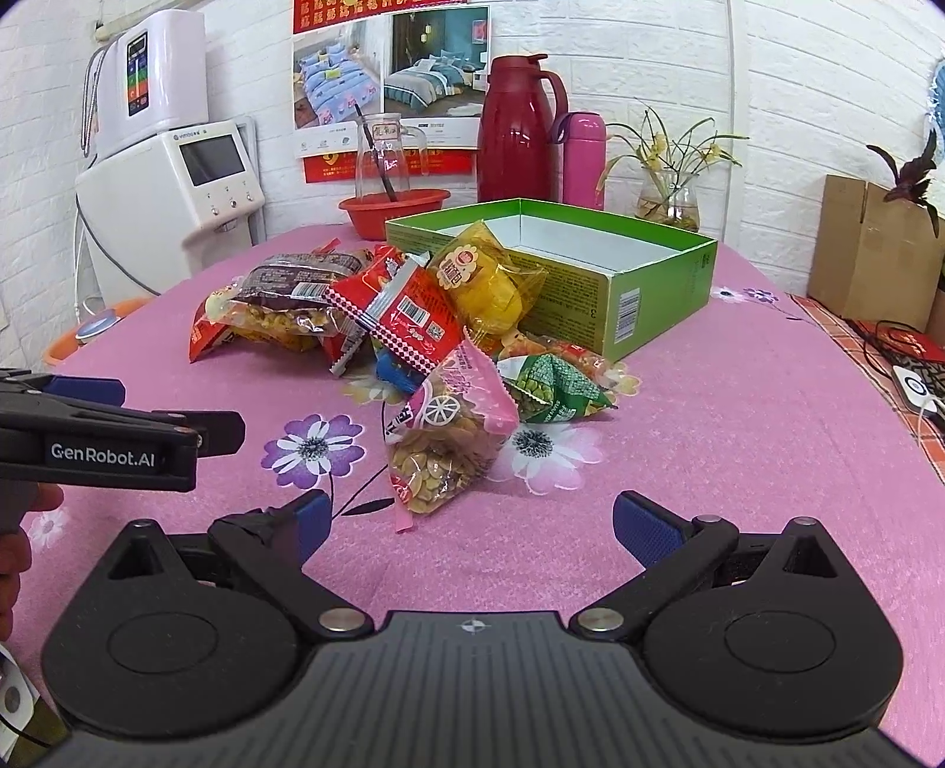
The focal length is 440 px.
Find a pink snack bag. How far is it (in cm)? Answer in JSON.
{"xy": [450, 430], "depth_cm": 18.2}
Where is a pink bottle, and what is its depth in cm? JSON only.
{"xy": [579, 132], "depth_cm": 53.7}
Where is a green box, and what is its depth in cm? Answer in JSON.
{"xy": [625, 278], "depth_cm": 27.2}
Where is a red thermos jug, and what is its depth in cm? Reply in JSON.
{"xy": [517, 161], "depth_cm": 61.5}
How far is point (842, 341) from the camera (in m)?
0.500
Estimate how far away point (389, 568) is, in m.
0.172
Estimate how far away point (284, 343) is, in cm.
33.0
